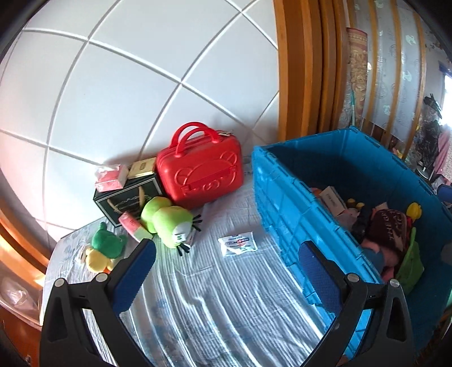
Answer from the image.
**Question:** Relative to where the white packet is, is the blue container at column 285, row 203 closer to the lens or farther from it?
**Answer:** closer

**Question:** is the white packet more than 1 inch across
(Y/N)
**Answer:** Y

